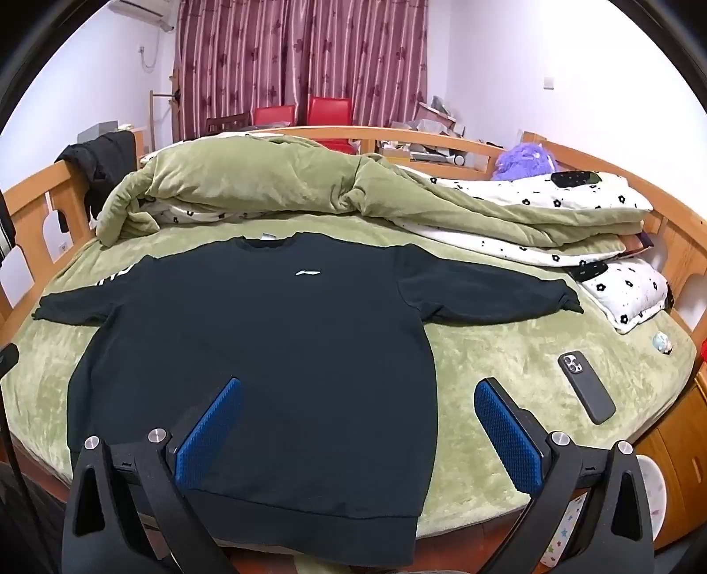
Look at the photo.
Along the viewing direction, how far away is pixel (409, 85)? 1.88 m.
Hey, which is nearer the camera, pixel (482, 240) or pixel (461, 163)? Pixel (482, 240).
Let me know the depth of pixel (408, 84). 1.87 m.
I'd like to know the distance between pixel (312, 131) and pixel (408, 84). 1.69 m.
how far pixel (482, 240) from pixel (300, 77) 2.16 m.
